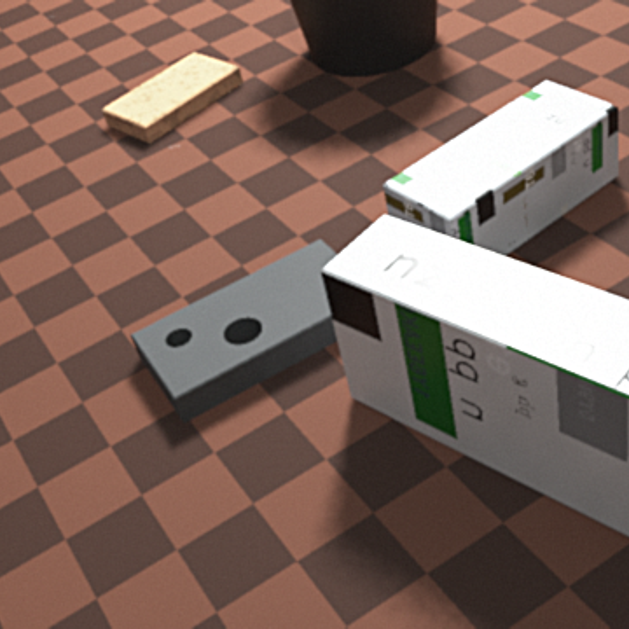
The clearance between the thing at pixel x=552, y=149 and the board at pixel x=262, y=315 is 2.1 cm.
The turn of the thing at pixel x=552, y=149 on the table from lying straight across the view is 38 degrees.
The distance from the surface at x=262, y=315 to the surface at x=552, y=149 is 10.8 cm.
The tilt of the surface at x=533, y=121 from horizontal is 0 degrees.
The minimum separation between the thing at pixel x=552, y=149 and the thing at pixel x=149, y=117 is 14.2 cm.
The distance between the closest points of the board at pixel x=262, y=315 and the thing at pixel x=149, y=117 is 12.4 cm.
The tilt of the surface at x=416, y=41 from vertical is 8 degrees.
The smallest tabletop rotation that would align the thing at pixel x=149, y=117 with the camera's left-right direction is 46 degrees.
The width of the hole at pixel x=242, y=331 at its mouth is 1.3 cm.
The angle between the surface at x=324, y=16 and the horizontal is 82 degrees.
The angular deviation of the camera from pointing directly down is 50 degrees.
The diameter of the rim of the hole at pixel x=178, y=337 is 0.9 cm.
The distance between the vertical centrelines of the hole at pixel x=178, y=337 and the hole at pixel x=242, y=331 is 2.1 cm.
